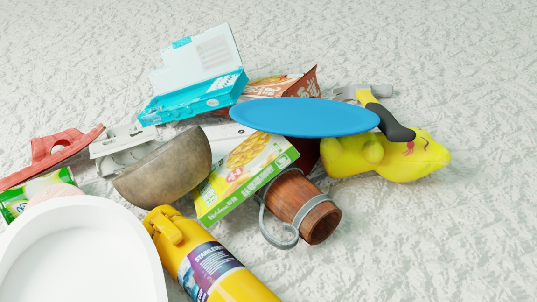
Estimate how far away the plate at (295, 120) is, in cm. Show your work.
Opposite edges: (229, 113), (380, 121)
True size: about 23.1 cm
Apparent size = sqrt((380 - 229)^2 + (121 - 113)^2) = 151 px
Focal length: about 430 px
Depth = focal length * true size / apparent size = 430 * 23.1 / 151 = 65.8 cm
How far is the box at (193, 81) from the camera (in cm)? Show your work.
Opposite edges: (137, 118), (248, 79)
True size: about 23.3 cm
Apparent size = sqrt((248 - 137)^2 + (118 - 79)^2) = 118 px
Depth = focal length * true size / apparent size = 430 * 23.3 / 118 = 84.9 cm
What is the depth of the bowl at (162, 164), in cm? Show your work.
Opposite edges: (121, 196), (207, 137)
True size: about 16.3 cm
Apparent size = sqrt((207 - 121)^2 + (196 - 137)^2) = 104 px
Depth = focal length * true size / apparent size = 430 * 16.3 / 104 = 67.4 cm
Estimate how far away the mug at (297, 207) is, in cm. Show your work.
Opposite edges: (271, 179), (323, 240)
True size: about 11.8 cm
Apparent size = sqrt((323 - 271)^2 + (240 - 179)^2) = 80 px
Depth = focal length * true size / apparent size = 430 * 11.8 / 80 = 63.4 cm
